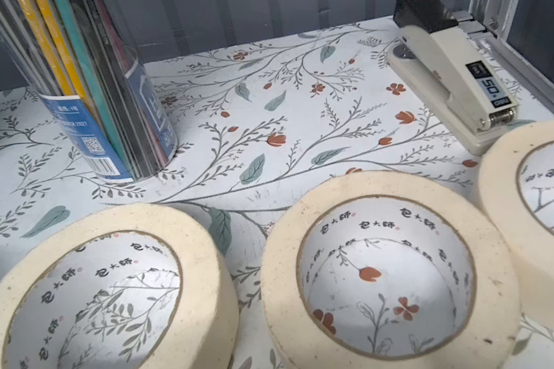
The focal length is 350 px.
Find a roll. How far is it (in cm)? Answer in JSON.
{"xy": [392, 299], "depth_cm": 19.1}
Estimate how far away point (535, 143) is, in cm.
21.5
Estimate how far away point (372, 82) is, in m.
0.333
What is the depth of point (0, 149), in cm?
31.8
